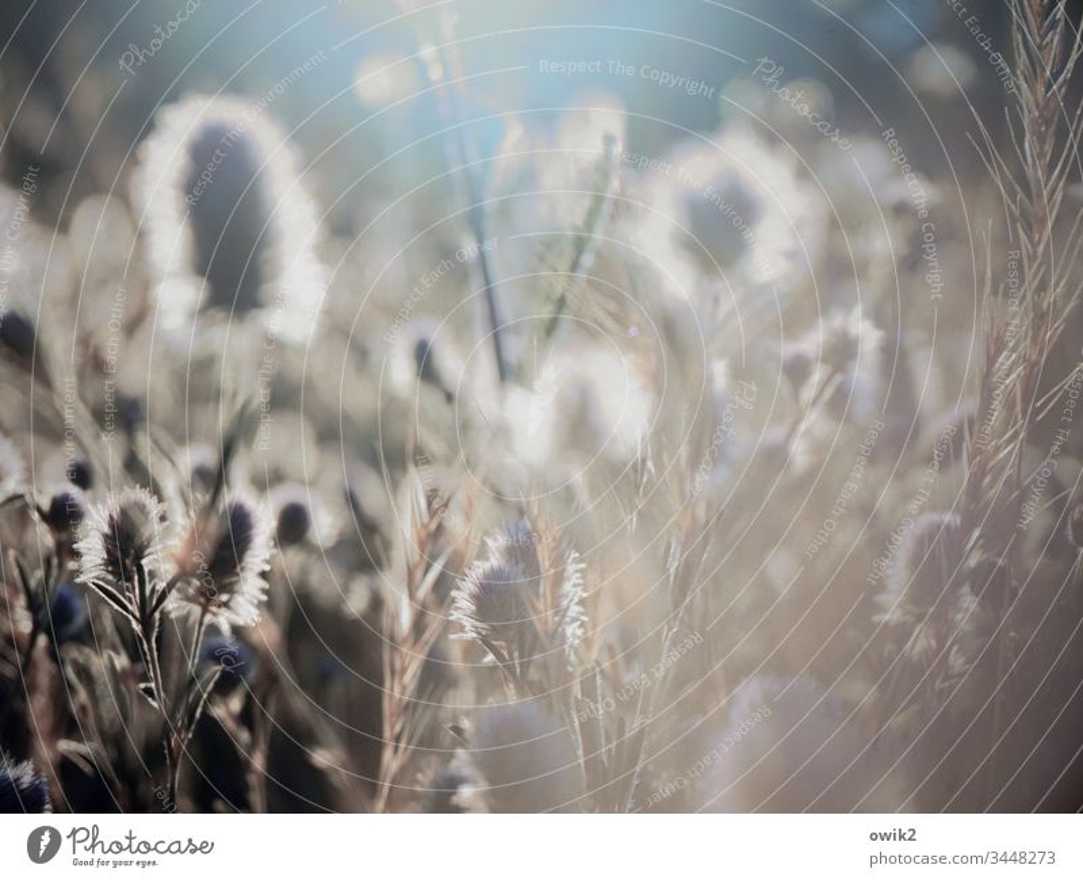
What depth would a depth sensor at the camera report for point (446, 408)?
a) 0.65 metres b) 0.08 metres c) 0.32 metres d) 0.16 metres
d
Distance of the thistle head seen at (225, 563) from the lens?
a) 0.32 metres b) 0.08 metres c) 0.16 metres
c
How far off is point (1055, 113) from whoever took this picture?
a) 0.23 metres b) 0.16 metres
b
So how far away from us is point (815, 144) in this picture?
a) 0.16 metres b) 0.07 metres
a
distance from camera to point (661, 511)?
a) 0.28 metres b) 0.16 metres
b
